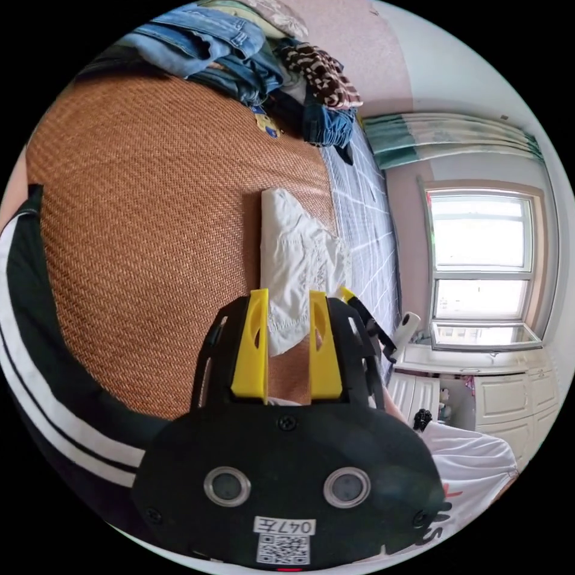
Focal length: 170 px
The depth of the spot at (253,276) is 437 millimetres.
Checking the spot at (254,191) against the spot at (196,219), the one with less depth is the spot at (196,219).
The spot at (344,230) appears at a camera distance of 929 millimetres.
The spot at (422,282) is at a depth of 3037 millimetres.
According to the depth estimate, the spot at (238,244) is 400 millimetres from the camera.
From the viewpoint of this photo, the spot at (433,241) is 2609 millimetres away.
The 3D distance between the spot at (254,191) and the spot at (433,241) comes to 3819 millimetres.
